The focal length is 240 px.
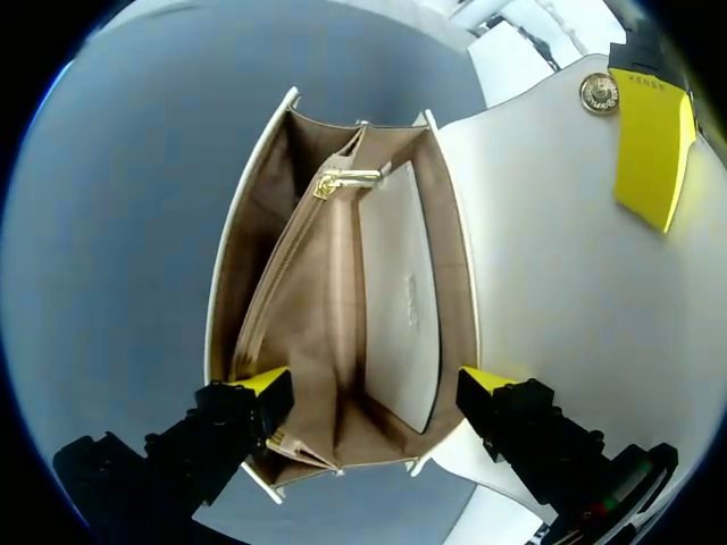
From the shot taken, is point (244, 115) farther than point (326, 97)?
No

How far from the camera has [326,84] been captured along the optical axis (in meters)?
0.20

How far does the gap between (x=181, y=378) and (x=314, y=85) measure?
0.31 m

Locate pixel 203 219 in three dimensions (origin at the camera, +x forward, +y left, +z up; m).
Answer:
(0.151, 0.137, 0.049)

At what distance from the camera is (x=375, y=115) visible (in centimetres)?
22.3

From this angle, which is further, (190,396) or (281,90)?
(281,90)

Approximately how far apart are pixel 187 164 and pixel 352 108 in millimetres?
176

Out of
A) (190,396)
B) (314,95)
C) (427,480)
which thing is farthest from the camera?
(427,480)

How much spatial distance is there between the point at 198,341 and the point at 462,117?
1.416ft

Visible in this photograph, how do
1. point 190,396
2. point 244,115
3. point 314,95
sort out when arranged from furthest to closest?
point 314,95, point 244,115, point 190,396

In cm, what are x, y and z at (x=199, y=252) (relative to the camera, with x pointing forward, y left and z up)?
(15.0, 13.8, 2.3)

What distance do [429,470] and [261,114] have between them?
0.46m

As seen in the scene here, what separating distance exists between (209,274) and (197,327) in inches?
1.71

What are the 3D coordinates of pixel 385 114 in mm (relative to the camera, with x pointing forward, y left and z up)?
(229, -11, 194)

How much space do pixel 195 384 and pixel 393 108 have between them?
1.147 ft

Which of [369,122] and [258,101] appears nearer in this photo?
[258,101]

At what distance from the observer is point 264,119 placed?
17.1 centimetres

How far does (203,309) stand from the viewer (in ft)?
0.50

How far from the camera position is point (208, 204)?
15.3 cm

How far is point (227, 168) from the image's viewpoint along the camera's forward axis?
159 mm

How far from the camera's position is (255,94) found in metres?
0.16

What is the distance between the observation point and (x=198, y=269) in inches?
5.90

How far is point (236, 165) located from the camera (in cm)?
16.3
